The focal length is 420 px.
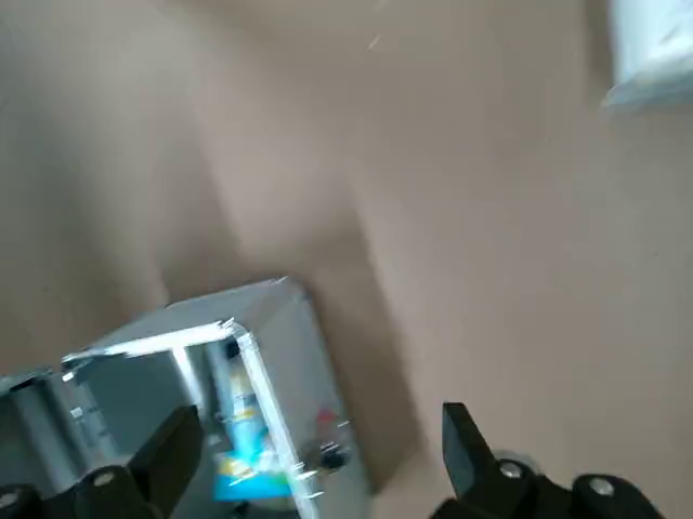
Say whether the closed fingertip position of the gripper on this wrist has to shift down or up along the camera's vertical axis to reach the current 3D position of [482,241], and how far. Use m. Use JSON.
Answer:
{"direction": "up", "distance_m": 0.070}

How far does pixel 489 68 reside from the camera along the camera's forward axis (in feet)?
0.996

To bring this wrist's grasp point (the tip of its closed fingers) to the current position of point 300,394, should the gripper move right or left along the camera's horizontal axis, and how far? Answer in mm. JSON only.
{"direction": "left", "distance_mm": 28}

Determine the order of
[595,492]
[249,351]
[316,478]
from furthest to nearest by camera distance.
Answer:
[316,478] > [249,351] > [595,492]

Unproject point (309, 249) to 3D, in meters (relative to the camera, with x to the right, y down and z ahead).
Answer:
(-0.034, -0.011, 0.369)

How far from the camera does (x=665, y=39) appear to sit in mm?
263

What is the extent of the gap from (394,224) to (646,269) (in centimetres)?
19.4

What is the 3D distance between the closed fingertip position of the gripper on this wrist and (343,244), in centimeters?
21.6

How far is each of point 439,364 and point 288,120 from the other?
9.68 inches

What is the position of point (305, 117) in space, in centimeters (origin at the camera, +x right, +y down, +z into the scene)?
(-3.4, -11.8, 34.1)

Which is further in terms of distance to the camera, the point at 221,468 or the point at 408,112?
the point at 221,468

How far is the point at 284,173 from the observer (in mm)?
356

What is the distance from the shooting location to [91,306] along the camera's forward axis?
437mm

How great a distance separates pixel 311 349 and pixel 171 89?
10.07 inches

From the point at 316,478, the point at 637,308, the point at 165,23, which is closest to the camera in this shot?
the point at 316,478

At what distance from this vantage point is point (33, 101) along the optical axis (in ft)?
1.285

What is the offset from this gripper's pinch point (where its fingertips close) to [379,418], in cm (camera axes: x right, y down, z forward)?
(3.8, 9.5, 24.0)

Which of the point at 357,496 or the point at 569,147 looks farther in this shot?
the point at 357,496

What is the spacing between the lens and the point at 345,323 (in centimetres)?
37.9

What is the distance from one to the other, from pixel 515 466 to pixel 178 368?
0.386m

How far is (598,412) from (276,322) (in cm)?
27.8

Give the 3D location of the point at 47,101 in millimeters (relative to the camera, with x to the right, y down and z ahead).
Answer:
(-281, -150, 389)

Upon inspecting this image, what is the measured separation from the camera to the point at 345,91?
329 millimetres

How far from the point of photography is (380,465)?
0.409m

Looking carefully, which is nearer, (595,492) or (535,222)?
(595,492)

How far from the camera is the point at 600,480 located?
0.091m

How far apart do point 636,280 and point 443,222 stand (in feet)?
0.499
